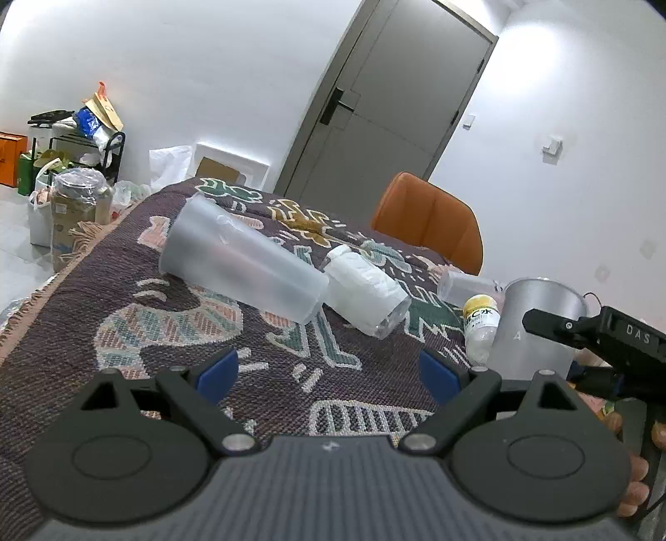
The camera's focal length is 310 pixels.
Which sits in front relative to the camera, the patterned tablecloth at (137, 333) or the orange chair at (429, 221)?
Answer:
The patterned tablecloth
Compared with the spot at pixel (281, 130), is the spot at pixel (531, 459) farther from the camera? Write 1 for yes and 0 for no.
Answer:
0
From where the camera is, is the spot at pixel (319, 430) the more distant one compared to the spot at pixel (581, 401)? Write 1 for yes and 0 for no.
Answer:
1
